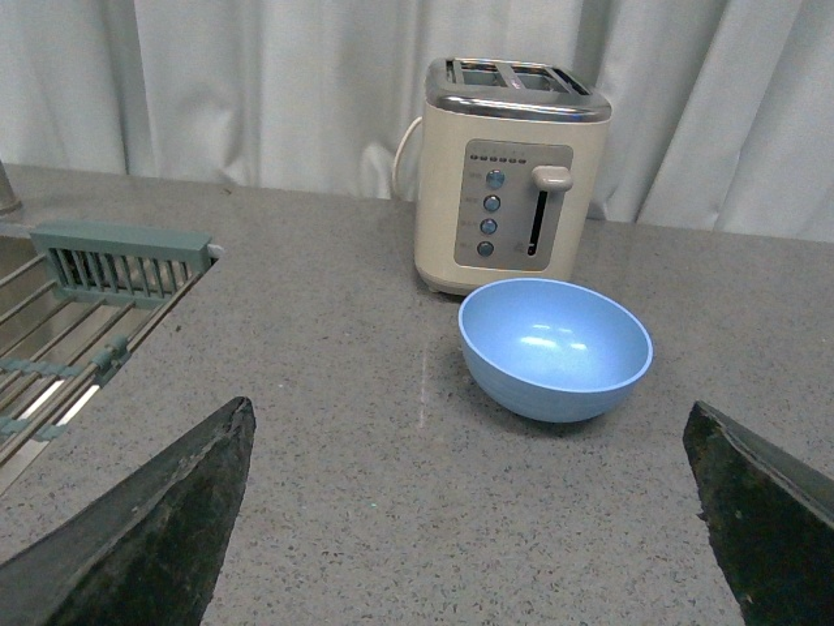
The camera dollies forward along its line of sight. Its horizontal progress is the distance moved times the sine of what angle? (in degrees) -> 58
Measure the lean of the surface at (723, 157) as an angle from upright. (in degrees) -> 8
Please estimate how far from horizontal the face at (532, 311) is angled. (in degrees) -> 65
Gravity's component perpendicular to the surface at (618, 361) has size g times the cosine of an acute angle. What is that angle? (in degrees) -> 68
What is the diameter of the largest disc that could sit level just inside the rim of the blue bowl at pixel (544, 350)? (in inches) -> 5
